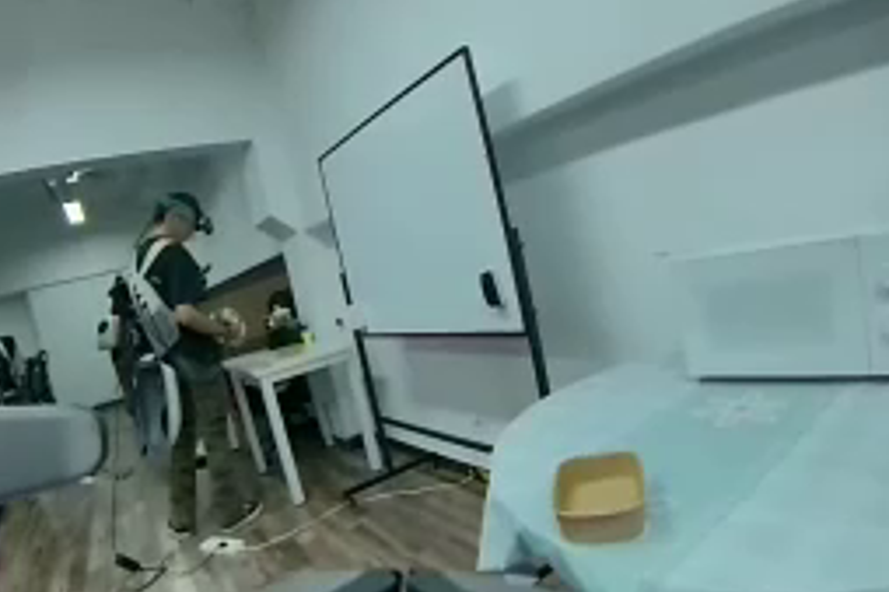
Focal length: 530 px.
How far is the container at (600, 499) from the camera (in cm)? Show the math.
Physical span ≈ 12.2 cm
Edge pixels: (554, 499), (645, 499)
Span in the image = 645 - 554 = 91 px
Distance = focal length * physical span / span in the image = 530 * 12.2 / 91 = 71.1 cm
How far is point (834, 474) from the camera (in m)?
0.539
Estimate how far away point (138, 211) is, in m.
5.482
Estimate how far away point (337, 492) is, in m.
2.741
